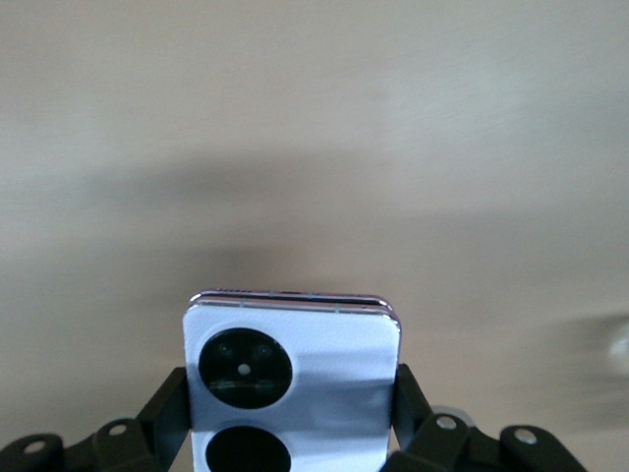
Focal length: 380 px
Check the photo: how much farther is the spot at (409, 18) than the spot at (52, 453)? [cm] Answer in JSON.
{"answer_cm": 15}

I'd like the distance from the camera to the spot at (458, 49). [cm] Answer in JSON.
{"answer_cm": 25}

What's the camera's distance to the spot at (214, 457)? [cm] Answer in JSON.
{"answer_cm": 14}

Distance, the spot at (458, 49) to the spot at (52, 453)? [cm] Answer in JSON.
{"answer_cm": 29}

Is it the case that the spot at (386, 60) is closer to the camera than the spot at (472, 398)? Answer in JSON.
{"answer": true}

